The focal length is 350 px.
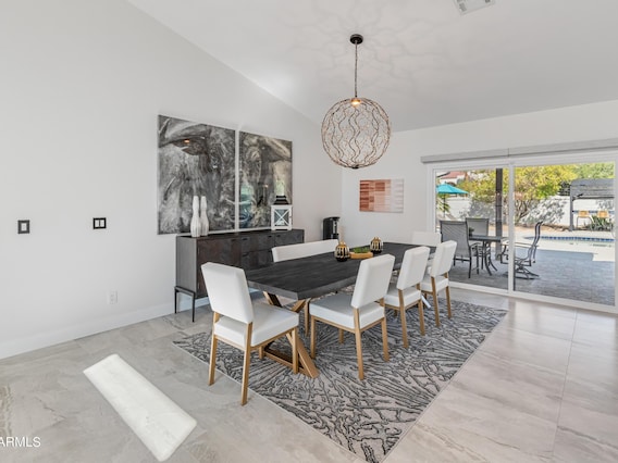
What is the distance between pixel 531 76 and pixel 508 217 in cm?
187

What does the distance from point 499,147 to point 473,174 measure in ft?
1.67

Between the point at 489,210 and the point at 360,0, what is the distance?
11.0 ft

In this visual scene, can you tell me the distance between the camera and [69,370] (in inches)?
105

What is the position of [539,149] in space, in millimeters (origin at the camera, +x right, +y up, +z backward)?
(2892, 1031, -4352)

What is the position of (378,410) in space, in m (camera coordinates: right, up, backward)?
(0.43, -1.11, -2.16)

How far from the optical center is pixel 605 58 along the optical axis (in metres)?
3.28

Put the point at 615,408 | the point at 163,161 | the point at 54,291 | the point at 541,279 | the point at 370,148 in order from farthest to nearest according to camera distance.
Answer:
the point at 370,148 > the point at 541,279 > the point at 163,161 > the point at 54,291 > the point at 615,408

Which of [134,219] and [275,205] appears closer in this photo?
[134,219]

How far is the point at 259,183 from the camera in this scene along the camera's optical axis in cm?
486

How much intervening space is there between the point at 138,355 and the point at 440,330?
9.19 feet

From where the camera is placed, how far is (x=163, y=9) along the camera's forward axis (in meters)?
3.54

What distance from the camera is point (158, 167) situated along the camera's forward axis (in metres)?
3.79

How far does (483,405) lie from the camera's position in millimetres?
2200

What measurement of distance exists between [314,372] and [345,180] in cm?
437

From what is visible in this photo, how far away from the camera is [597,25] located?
2.90m

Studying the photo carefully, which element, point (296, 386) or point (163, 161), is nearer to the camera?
point (296, 386)

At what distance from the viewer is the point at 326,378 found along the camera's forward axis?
2546 millimetres

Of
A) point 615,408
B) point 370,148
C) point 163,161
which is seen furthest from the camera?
point 370,148

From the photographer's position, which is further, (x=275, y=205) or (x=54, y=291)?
(x=275, y=205)

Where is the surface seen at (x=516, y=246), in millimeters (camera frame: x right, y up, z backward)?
(2861, -204, -4782)

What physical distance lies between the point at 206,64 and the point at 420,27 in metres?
2.46

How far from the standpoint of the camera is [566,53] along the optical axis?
3271 millimetres
